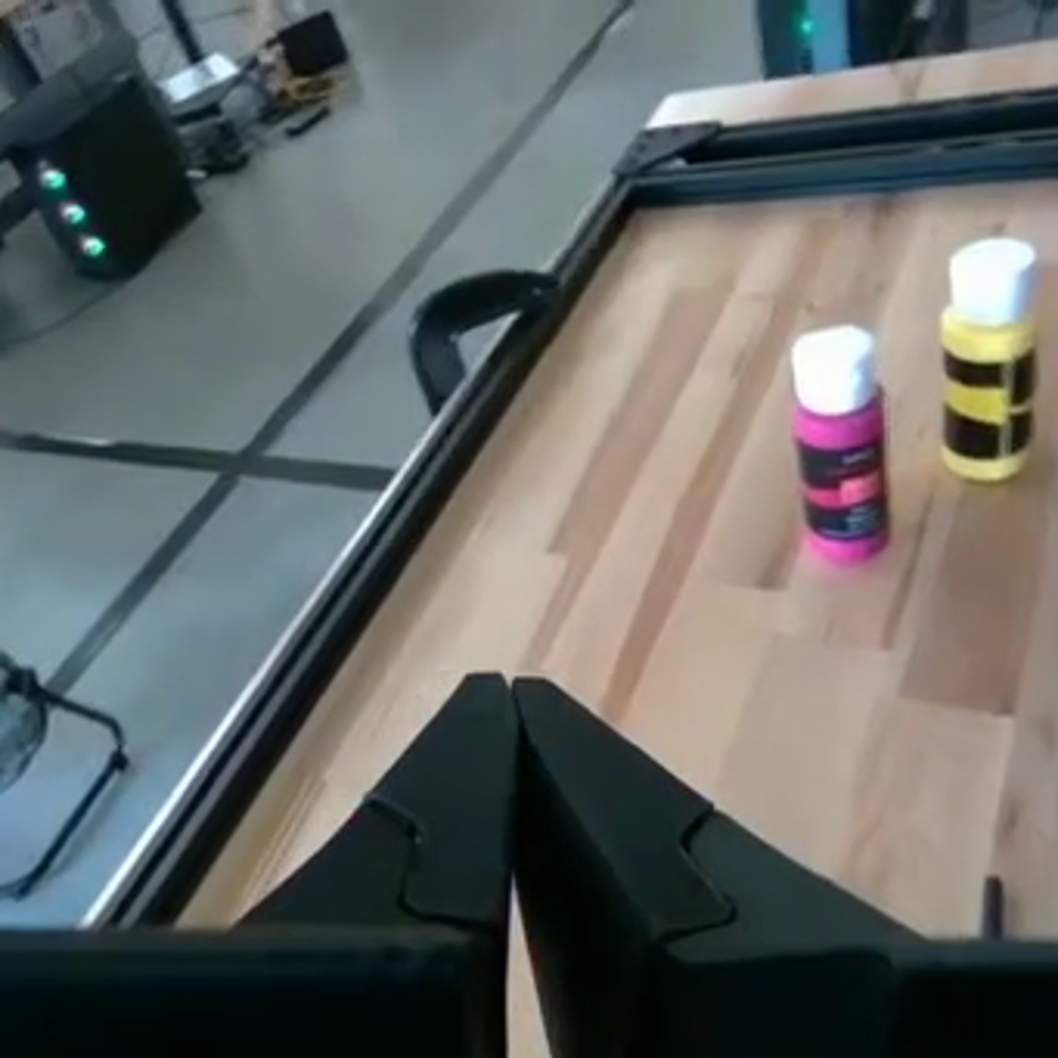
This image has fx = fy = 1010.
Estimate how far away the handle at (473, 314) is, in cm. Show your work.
True size ≈ 8.6 cm
Opposite edges: (416, 370), (519, 271)
Apparent size = √((519 − 416)² + (370 − 271)²) = 143 px
Distance from the camera = focal length × true size ÷ apparent size = 1010 × 8.6 ÷ 143 = 60.7 cm
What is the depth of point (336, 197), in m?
3.156
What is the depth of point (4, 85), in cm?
311.1
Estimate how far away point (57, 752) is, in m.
1.783
